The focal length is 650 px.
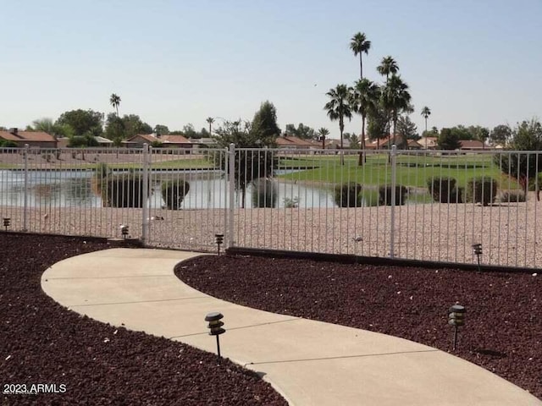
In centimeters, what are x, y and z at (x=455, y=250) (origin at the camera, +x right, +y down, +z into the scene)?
(306, 79, 1071)

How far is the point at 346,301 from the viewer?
24.3ft

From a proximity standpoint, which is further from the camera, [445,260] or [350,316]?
[445,260]

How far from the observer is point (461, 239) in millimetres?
12227

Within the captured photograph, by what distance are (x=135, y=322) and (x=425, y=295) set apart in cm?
341

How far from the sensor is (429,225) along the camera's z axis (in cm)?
1399

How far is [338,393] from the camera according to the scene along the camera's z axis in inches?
183

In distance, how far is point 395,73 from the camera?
68.1 metres

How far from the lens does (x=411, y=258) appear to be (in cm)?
1040

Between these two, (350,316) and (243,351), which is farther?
(350,316)

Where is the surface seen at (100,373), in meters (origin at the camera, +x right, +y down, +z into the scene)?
(-1.30, 1.30, 4.92)

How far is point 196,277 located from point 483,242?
5.97 metres

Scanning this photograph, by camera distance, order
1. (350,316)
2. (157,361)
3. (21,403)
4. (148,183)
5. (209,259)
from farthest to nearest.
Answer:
(148,183) → (209,259) → (350,316) → (157,361) → (21,403)

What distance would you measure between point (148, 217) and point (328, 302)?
18.7ft

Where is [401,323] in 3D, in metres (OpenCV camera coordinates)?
(1.32, 1.22, 6.54)

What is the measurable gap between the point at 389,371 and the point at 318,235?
7.58 metres

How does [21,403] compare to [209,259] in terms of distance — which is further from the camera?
[209,259]

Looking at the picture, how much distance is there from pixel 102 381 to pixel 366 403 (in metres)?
1.92

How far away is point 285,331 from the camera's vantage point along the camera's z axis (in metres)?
6.25

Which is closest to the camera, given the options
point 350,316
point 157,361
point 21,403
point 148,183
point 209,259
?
point 21,403

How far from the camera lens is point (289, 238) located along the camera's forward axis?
12.5 metres

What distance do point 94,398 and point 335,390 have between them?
1.71 meters

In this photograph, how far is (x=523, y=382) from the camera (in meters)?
4.94
